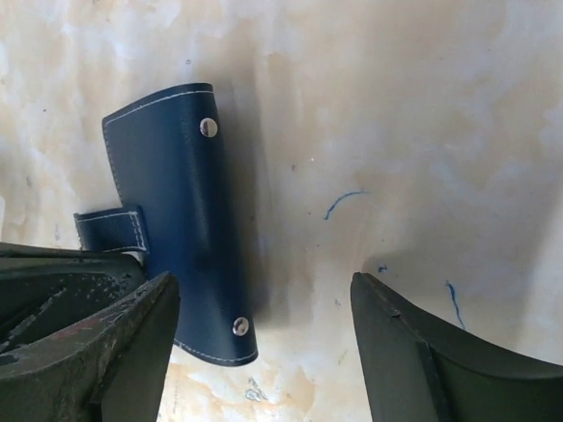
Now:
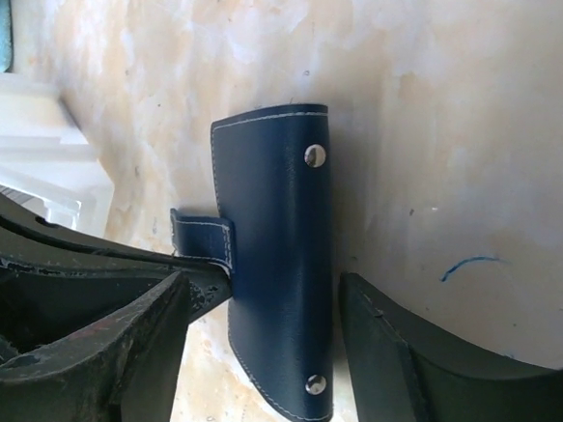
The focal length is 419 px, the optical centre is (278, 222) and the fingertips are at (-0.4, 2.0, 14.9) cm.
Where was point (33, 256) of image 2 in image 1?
out of view
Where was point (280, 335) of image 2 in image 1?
[202, 295]
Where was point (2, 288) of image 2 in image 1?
out of view
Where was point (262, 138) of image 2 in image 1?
[157, 120]
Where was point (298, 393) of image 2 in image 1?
[222, 340]
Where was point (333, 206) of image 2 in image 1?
[228, 176]
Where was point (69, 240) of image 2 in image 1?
out of view
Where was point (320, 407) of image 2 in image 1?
[247, 347]
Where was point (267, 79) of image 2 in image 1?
[151, 72]
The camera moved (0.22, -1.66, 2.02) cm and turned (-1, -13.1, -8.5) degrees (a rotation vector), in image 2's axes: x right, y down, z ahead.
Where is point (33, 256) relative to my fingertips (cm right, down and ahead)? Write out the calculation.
Same point in image 1: out of view, so can't triangulate
Depth ~ 14.4 cm
Right of the camera = (x - centre x) * depth / focal length = (33 - 278) * 14.4 / 419 = -8.4 cm
Down from the camera = (y - centre y) * depth / focal length = (256 - 222) * 14.4 / 419 = 1.2 cm
From the fingertips = (right, down, depth) - fingertips = (-8.4, 1.2, 14.4) - (-0.4, 2.0, 14.9) = (-8.0, -0.8, -0.5) cm
Between the fingers? no
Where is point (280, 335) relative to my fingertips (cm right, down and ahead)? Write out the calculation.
Same point in image 1: (202, 295)
Lens distortion: small
Corrected for the turn = (202, 295) rotated by (1, 13.1, 8.5) degrees = (289, 282)
Shift in y = 282 - 335 = -53 px
Pixels from centre = 282 - 222 = 60 px
Depth = (focal length * move down - pixels from centre * move ahead) / shift = (419 * (-1.66) - 60 * 2.02) / (-53) = (-695.54 - 121.2) / (-53) = -816.74 / (-53) = 15.4 cm
Right of the camera = (x - centre x) * depth / focal length = (280 - 278) * 15.4 / 419 = 0.1 cm
Down from the camera = (y - centre y) * depth / focal length = (335 - 222) * 15.4 / 419 = 4.2 cm
From the fingertips = (right, down, depth) - fingertips = (0.1, 4.2, 15.4) - (-0.4, 2.0, 14.9) = (0.5, 2.2, 0.5) cm
Between the fingers? maybe
